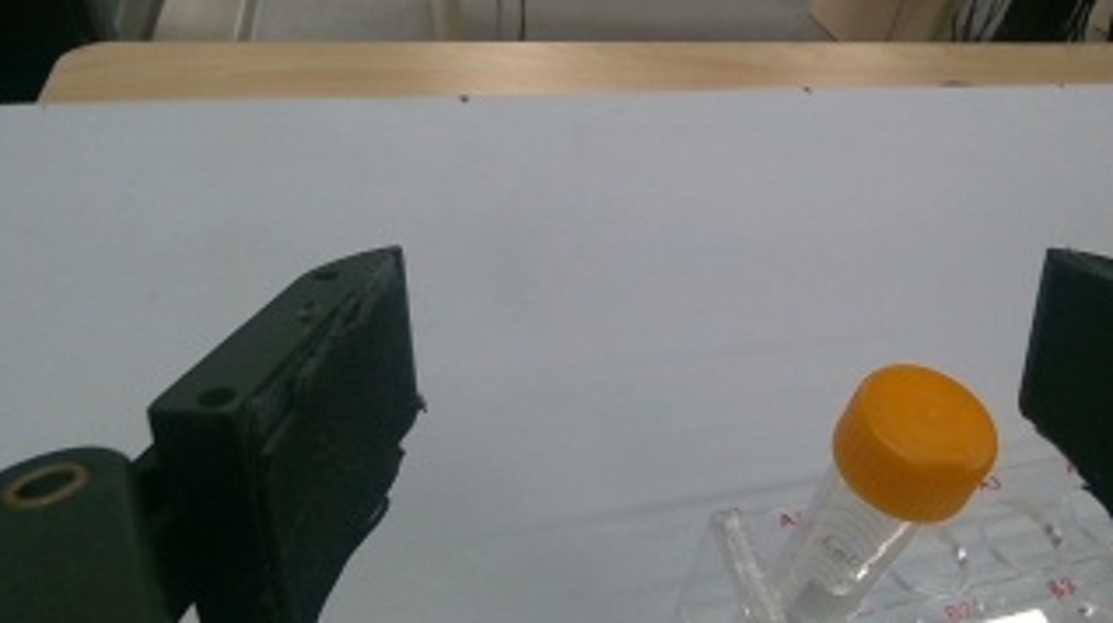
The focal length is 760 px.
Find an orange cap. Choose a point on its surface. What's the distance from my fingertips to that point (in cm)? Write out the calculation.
Where the fingertips would meet: pixel (707, 290), depth ≈ 11.2 cm
Orange cap: pixel (915, 428), depth ≈ 10.6 cm
Ahead = object depth - fingertip depth = 10.6 - 11.2 = -0.6 cm
Right of the fingertips ≈ 2.9 cm
Down from the fingertips ≈ 1.9 cm
Distance = √(ahead² + right² + down²) = √((-0.6)² + 2.9² + 1.9²) = 3.5 cm
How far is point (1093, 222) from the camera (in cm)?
38.9
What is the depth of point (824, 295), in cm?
31.4
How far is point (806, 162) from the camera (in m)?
0.39
